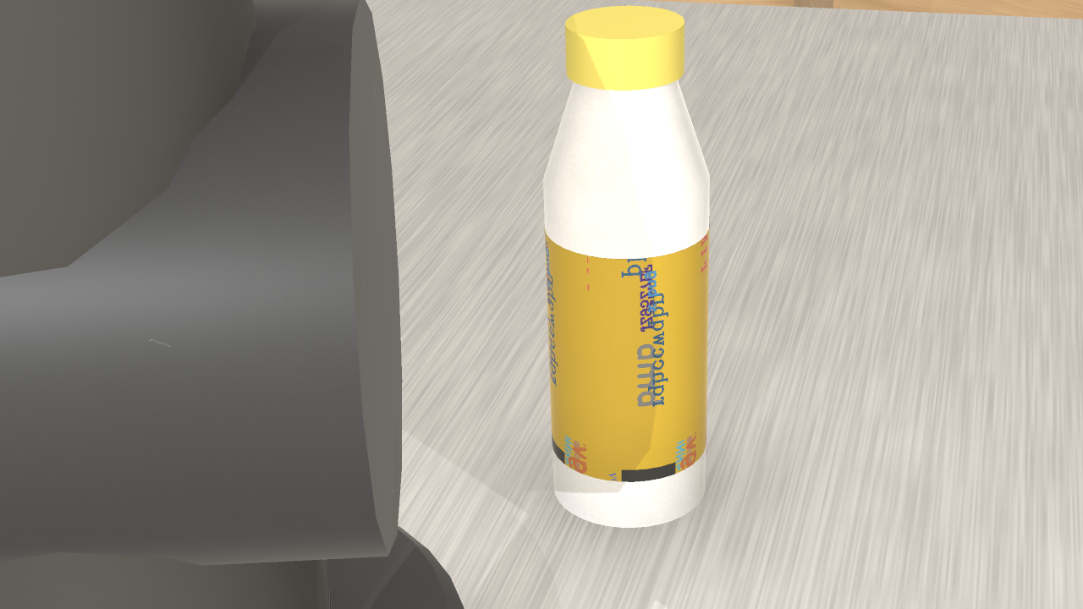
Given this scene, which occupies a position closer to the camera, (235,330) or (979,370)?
(235,330)

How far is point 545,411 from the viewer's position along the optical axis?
499 millimetres

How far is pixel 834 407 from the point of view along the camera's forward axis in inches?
19.51

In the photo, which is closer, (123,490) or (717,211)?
(123,490)

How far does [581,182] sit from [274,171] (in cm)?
15.3

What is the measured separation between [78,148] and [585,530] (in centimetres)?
22.9

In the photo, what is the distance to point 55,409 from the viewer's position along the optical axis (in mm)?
258

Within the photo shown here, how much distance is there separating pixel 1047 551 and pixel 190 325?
26.2 centimetres

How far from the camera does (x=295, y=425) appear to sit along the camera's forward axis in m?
0.261

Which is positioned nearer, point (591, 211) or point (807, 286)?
point (591, 211)

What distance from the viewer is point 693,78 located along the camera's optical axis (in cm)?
79.3

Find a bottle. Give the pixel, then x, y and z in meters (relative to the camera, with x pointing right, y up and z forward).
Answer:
(627, 275), at (0.022, 0.007, 0.406)

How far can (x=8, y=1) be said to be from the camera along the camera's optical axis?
22.5cm

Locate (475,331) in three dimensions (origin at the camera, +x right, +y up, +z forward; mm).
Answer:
(-23, -9, 551)

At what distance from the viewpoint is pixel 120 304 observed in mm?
254

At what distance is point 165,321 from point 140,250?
0.039ft

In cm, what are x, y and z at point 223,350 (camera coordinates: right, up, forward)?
(-5.1, -0.7, 25.7)

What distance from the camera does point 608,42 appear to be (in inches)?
15.22
